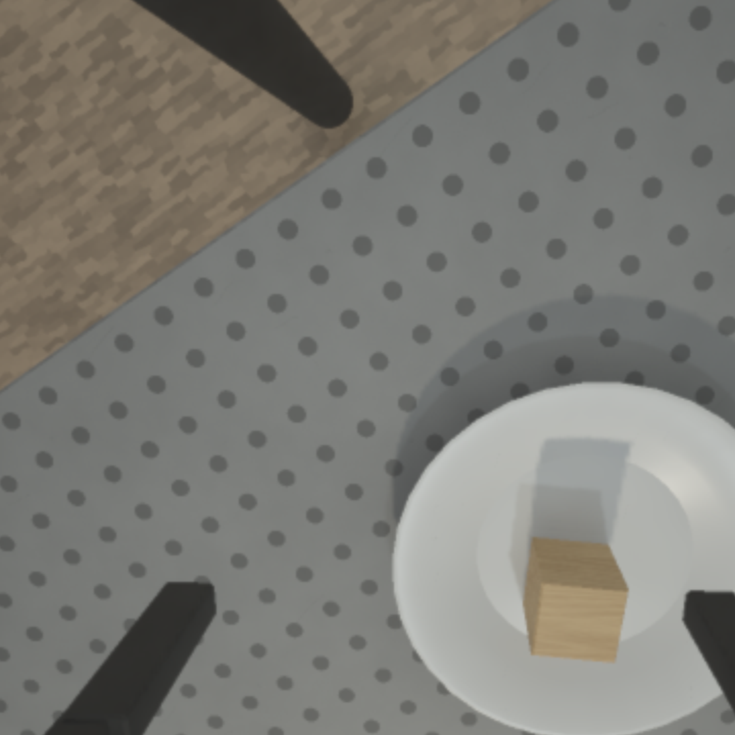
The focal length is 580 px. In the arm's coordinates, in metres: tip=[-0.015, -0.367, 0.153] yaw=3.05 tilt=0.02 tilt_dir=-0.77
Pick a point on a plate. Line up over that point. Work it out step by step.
Plate: at (589, 491)
Spot straight below the gripper: (456, 363)
Offset right in the picture ≈ 0.069 m
Offset up in the picture ≈ -0.066 m
Picture right, in the arm's axes = (cos(yaw), sin(yaw)) = (cos(3.05), sin(3.05)) = (-0.996, 0.091)
Picture up, in the arm's axes = (-sin(yaw), cos(yaw)) = (-0.091, -0.996)
Move = offset right × picture right + offset up × picture up = 0.069 × (-0.996, 0.091) + (-0.066) × (-0.091, -0.996) = (-0.063, 0.072) m
New position = tip + move = (-0.015, -0.367) + (-0.063, 0.072) = (-0.078, -0.295) m
Distance to move = √((-0.063)² + 0.072²) = 0.096 m
Already lined up (within 0.02 m)? 0.096 ≥ 0.02, so no
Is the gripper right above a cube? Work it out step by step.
Cube: at (574, 601)
Spot straight below the gripper: (456, 363)
Offset right in the picture ≈ 0.056 m
Offset up in the picture ≈ -0.101 m
Picture right, in the arm's axes = (cos(yaw), sin(yaw)) = (cos(3.05), sin(3.05)) = (-0.996, 0.091)
Picture up, in the arm's axes = (-sin(yaw), cos(yaw)) = (-0.091, -0.996)
Move = offset right × picture right + offset up × picture up = 0.056 × (-0.996, 0.091) + (-0.101) × (-0.091, -0.996) = (-0.047, 0.106) m
New position = tip + move = (-0.015, -0.367) + (-0.047, 0.106) = (-0.062, -0.261) m
Distance to move = √((-0.047)² + 0.106²) = 0.116 m
Lined up (within 0.02 m)? 0.116 ≥ 0.02, so no
